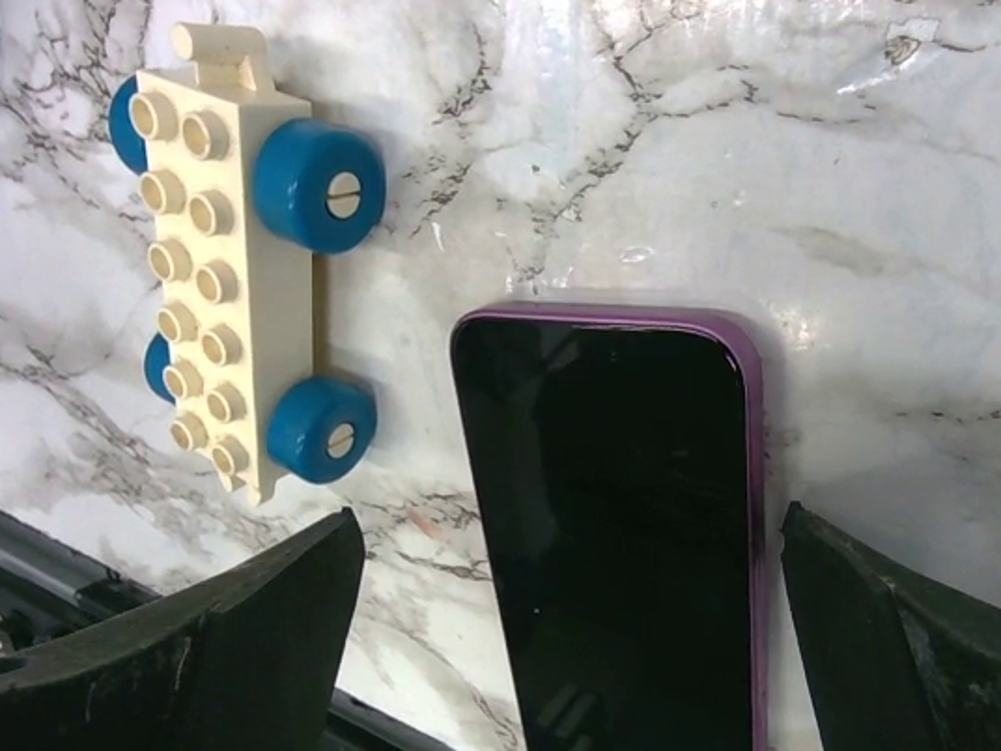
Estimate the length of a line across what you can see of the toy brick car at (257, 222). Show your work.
True span ~ 10.2 cm
Edge pixels: (228, 26), (295, 475)
Span in pixels = sqrt((295 - 228)**2 + (475 - 26)**2) = 454 px
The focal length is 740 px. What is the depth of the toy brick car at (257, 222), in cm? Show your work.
Distance from the camera = focal length * true span / span in pixels = 740 * 10.2 / 454 = 16.6 cm
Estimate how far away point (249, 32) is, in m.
0.155
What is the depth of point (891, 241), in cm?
12.3
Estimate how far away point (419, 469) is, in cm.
20.1
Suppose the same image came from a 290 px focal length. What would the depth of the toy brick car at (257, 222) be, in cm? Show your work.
Distance from the camera = focal length * true span / span in pixels = 290 * 10.2 / 454 = 6.5 cm
